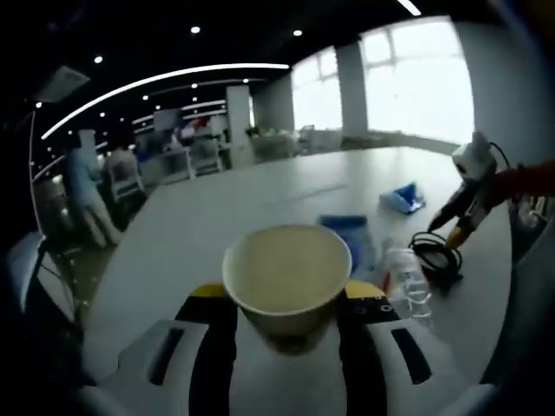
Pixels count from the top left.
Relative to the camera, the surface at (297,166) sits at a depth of 90 cm.
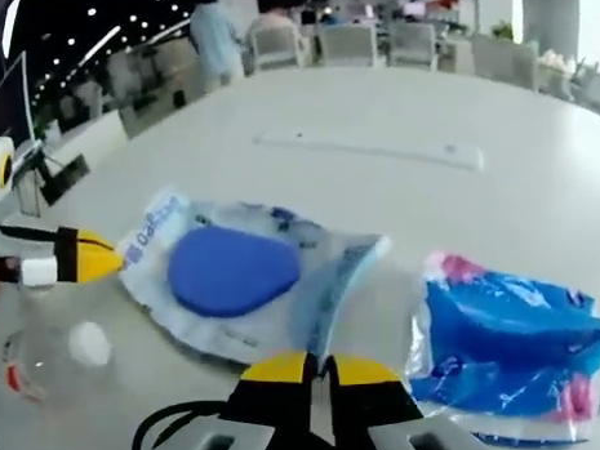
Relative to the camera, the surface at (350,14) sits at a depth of 233 cm.
